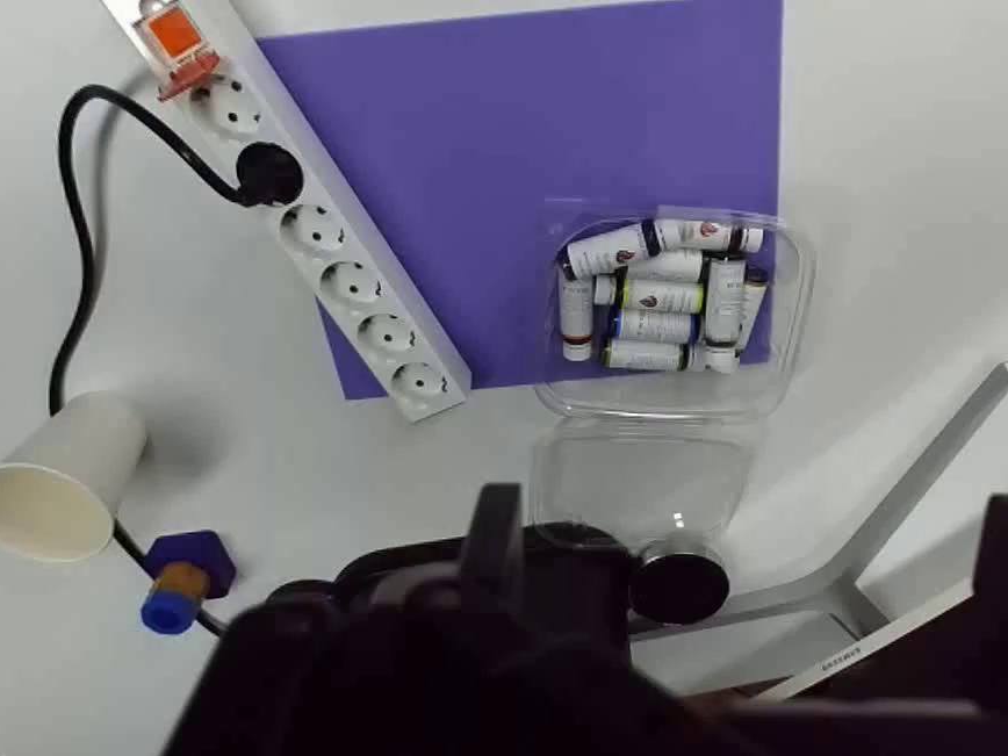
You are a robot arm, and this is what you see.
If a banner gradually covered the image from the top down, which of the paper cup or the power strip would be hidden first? the power strip
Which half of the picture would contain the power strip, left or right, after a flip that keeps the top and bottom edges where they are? right
